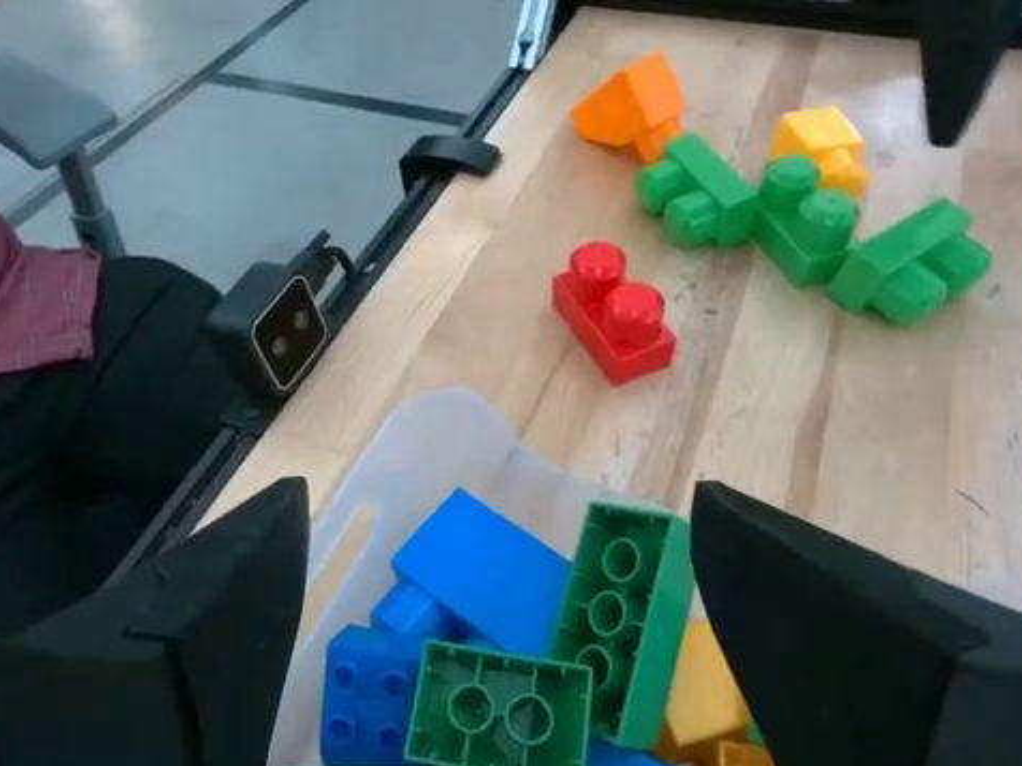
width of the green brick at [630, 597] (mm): 35
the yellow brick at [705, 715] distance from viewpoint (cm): 19.8
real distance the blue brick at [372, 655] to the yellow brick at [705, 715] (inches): 3.9
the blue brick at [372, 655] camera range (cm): 20.7
